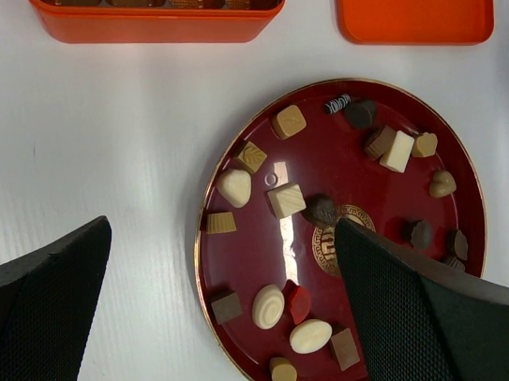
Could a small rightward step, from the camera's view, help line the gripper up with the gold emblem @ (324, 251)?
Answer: Yes
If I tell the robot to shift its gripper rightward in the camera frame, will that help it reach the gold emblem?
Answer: Yes
